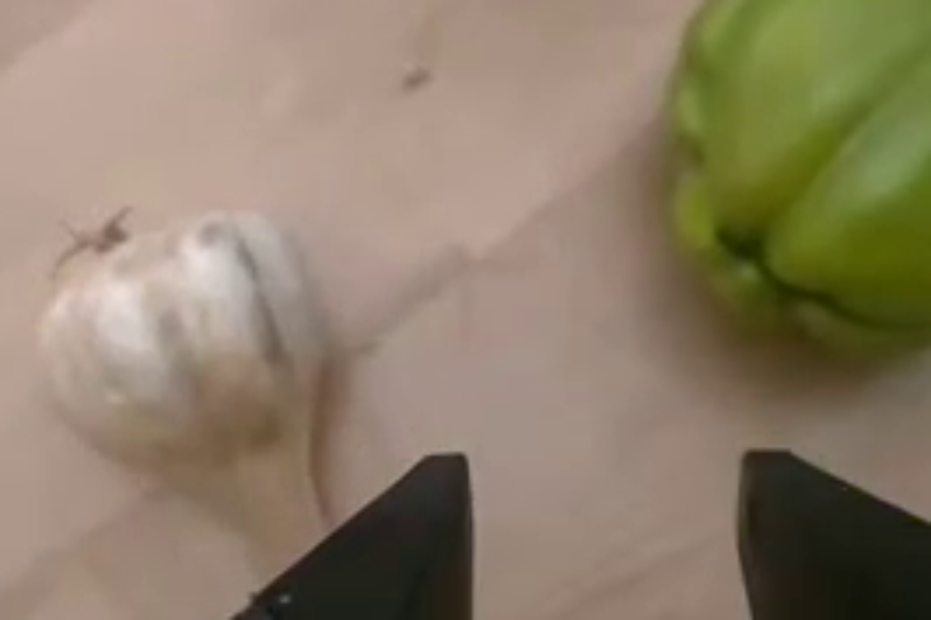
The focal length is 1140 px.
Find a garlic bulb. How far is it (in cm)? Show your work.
Location: (183, 338)
Edge pixels: (54, 392), (316, 392)
Span in pixels = 316 - 54 = 262 px
True span ≈ 4.1 cm
Distance from the camera = focal length · true span / span in pixels = 1140 · 4.1 / 262 = 17.8 cm
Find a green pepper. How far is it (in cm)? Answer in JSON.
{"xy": [908, 61], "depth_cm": 17.0}
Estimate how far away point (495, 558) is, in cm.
20.7
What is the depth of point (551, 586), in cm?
20.6
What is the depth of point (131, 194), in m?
0.223
